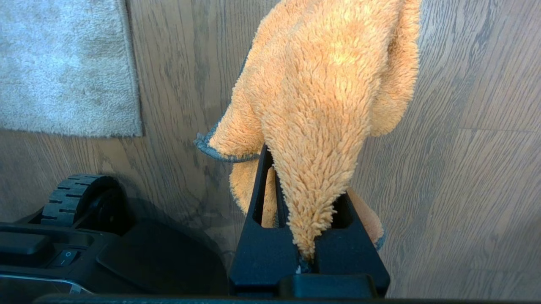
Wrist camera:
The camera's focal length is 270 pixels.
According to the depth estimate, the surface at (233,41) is 41.0 cm from the camera.
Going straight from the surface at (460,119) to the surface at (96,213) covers 62.8 cm.
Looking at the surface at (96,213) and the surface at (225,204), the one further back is the surface at (225,204).
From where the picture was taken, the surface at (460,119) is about 44.8 cm away.
